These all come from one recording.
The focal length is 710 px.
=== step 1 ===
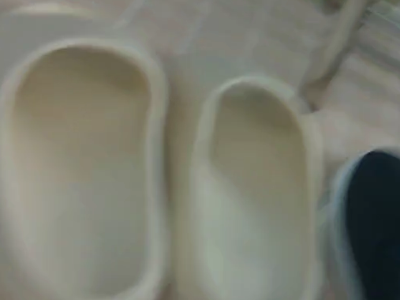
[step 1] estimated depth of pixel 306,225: 44.8 cm
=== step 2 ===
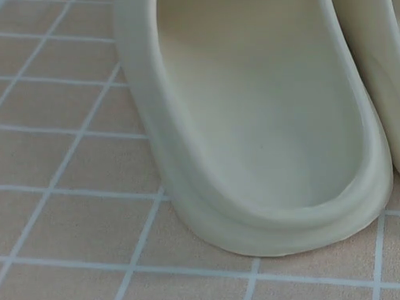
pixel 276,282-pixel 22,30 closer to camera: pixel 276,282
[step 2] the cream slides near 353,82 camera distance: 30.0 cm
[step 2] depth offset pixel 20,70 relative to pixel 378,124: 11.3 cm
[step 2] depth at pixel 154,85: 31.1 cm
